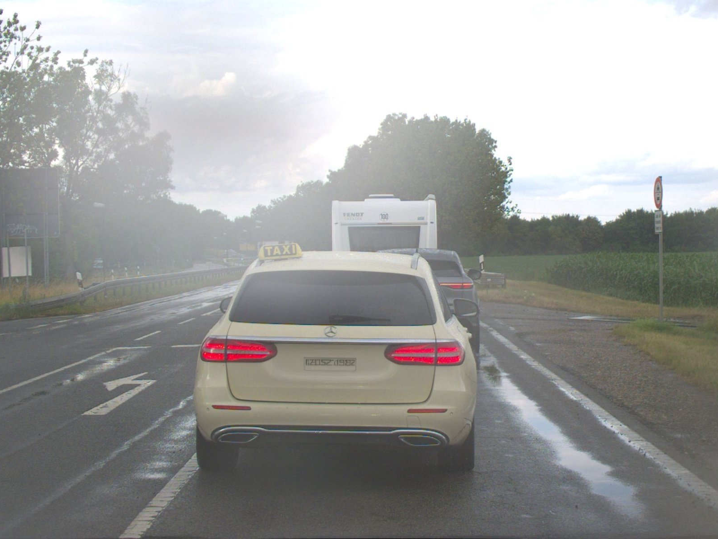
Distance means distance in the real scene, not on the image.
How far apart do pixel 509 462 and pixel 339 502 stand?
216 centimetres

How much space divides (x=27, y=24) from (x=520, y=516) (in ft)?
172

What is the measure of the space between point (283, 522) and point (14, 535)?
1.62 meters

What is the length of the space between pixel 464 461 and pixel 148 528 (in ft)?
6.51

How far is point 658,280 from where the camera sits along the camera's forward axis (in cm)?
5626

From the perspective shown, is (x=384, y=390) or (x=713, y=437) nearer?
(x=384, y=390)

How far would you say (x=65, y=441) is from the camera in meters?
12.1

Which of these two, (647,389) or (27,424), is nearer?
(27,424)

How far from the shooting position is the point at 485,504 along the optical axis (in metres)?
9.11

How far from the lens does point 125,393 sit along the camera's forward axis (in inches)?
638

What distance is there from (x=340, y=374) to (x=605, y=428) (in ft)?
14.5

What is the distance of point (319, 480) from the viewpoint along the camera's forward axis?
9.28 meters

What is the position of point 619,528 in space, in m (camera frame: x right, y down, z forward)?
(1.43, 1.42, 8.47)

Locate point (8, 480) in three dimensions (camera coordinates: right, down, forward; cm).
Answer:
(-231, 138, 1016)

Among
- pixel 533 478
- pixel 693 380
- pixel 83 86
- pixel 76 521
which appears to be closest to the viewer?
pixel 76 521

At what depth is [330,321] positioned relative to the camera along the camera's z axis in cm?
916

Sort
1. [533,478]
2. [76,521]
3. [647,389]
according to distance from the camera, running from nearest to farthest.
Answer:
[76,521], [533,478], [647,389]

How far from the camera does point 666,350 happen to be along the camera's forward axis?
2338cm

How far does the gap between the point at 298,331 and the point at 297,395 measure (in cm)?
38

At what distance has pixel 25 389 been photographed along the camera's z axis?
17238mm

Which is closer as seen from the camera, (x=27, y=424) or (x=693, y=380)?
(x=27, y=424)

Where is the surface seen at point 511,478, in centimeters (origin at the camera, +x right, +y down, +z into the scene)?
(102, 138, 1026)

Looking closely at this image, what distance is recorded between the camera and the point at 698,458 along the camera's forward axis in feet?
38.1
